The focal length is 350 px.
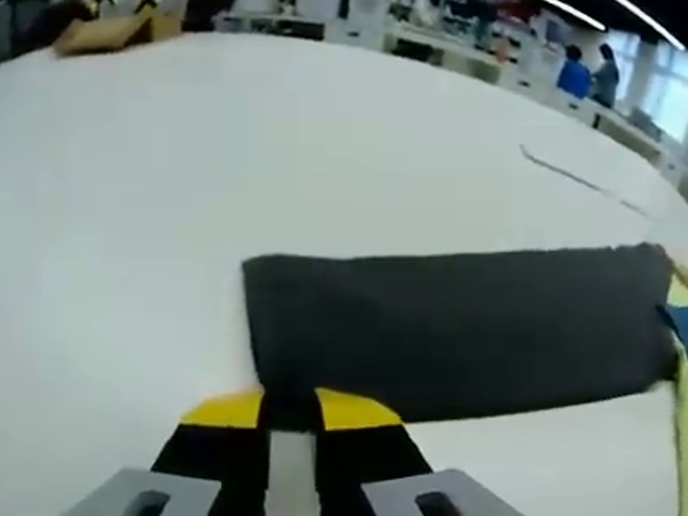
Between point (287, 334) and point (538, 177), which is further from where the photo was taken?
point (538, 177)

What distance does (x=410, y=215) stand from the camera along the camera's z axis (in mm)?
241

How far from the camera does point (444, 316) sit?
0.564 feet

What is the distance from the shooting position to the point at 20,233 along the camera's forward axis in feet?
0.50

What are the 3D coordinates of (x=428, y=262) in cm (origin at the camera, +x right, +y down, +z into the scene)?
(5.0, 0.3, 20.2)

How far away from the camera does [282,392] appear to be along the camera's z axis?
128 mm

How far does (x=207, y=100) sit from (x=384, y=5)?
6.840 ft

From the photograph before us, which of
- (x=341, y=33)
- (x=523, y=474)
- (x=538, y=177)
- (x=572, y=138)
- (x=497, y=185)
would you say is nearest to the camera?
(x=523, y=474)

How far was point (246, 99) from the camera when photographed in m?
0.38

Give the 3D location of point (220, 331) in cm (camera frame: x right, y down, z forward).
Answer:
(-5.3, 3.3, 14.3)

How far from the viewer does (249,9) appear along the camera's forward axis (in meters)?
1.86

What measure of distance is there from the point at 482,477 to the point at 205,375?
0.12 m

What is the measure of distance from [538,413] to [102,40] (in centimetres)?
101.4

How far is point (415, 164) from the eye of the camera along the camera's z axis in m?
0.31

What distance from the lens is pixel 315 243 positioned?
200mm

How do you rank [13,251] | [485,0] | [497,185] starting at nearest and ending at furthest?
[13,251] < [497,185] < [485,0]

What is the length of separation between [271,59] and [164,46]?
0.35 m

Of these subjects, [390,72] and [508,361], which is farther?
[390,72]

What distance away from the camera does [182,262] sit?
168 millimetres

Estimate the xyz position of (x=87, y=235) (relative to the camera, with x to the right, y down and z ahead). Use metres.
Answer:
(-0.152, -0.013, 0.167)

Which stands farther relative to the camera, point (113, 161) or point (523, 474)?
point (113, 161)

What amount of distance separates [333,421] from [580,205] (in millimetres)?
385

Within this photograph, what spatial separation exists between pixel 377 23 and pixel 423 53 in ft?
9.12
